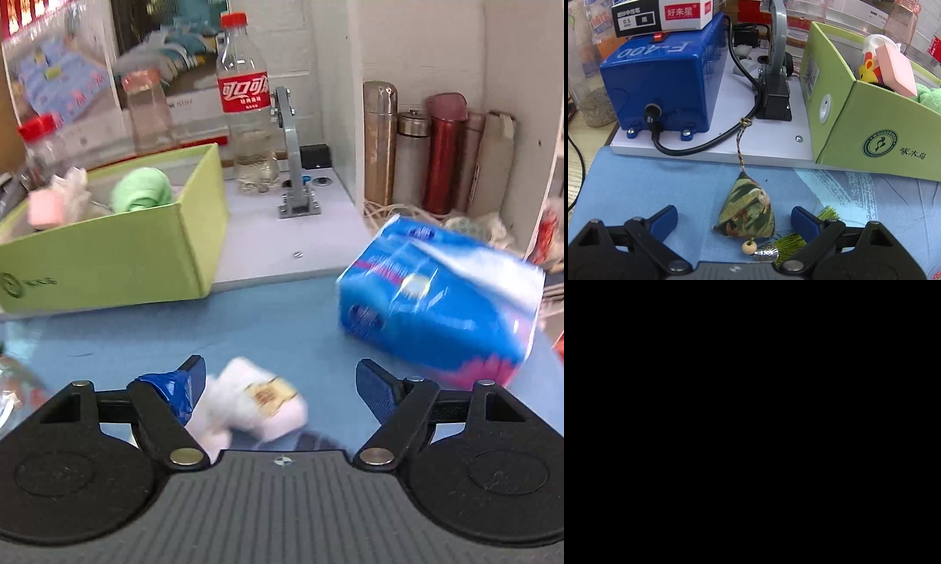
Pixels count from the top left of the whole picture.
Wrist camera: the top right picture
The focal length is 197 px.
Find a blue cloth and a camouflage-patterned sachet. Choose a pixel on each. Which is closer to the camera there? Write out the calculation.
Blue cloth: at (638, 170), depth ~ 17.3 cm
Camouflage-patterned sachet: at (747, 212), depth ~ 11.9 cm
Comparison: 11.9 < 17.3
Answer: camouflage-patterned sachet
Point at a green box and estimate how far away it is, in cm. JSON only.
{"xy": [862, 123], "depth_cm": 11.8}
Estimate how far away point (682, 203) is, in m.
0.157
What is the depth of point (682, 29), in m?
0.149
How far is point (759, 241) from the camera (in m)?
0.139
